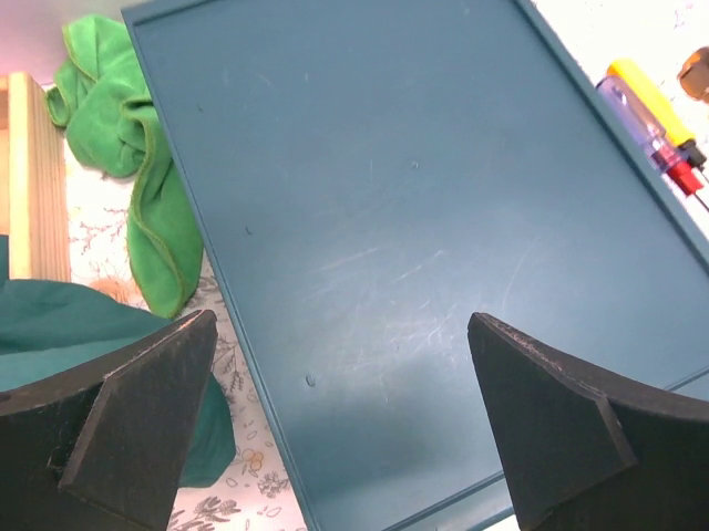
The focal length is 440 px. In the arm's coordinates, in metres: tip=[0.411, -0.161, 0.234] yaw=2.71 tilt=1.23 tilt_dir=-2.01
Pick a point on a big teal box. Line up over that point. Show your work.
Big teal box: pixel (421, 221)
Going straight down, the gripper lands at: (339, 348)
Offset right in the image ≈ 0.040 m
Offset up in the image ≈ 0.064 m
Image right, in the arm's axes = (cos(yaw), sin(yaw)) = (cos(2.71), sin(2.71)) = (-0.908, 0.418)
Image up, in the arm's axes = (-sin(yaw), cos(yaw)) = (-0.418, -0.908)
Move = offset right * image right + offset up * image up = 0.040 * (-0.908, 0.418) + 0.064 * (-0.418, -0.908) = (-0.063, -0.041) m
Goal = tip + move = (0.411, -0.161) + (-0.063, -0.041) = (0.348, -0.202) m
Distance to move = sqrt((-0.063)^2 + (-0.041)^2) = 0.075 m
Already lined up (within 0.02 m)? 0.075 >= 0.02, so no
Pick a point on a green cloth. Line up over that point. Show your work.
Green cloth: pixel (139, 177)
Going straight down, the gripper lands at: (339, 348)
Offset right in the image ≈ -0.163 m
Offset up in the image ≈ 0.154 m
Image right, in the arm's axes = (cos(yaw), sin(yaw)) = (cos(2.71), sin(2.71)) = (-0.908, 0.418)
Image up, in the arm's axes = (-sin(yaw), cos(yaw)) = (-0.418, -0.908)
Move = offset right * image right + offset up * image up = -0.163 * (-0.908, 0.418) + 0.154 * (-0.418, -0.908) = (0.084, -0.208) m
Goal = tip + move = (0.411, -0.161) + (0.084, -0.208) = (0.495, -0.369) m
Distance to move = sqrt(0.084^2 + (-0.208)^2) = 0.224 m
Already lined up (within 0.02 m)? 0.224 >= 0.02, so no
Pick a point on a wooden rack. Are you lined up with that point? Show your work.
Wooden rack: pixel (33, 177)
Going straight down, the gripper lands at: (339, 348)
Offset right in the image ≈ -0.253 m
Offset up in the image ≈ 0.157 m
Image right, in the arm's axes = (cos(yaw), sin(yaw)) = (cos(2.71), sin(2.71)) = (-0.908, 0.418)
Image up, in the arm's axes = (-sin(yaw), cos(yaw)) = (-0.418, -0.908)
Move = offset right * image right + offset up * image up = -0.253 * (-0.908, 0.418) + 0.157 * (-0.418, -0.908) = (0.164, -0.248) m
Goal = tip + move = (0.411, -0.161) + (0.164, -0.248) = (0.575, -0.409) m
Distance to move = sqrt(0.164^2 + (-0.248)^2) = 0.297 m
Lined up (within 0.02 m)? 0.297 >= 0.02, so no
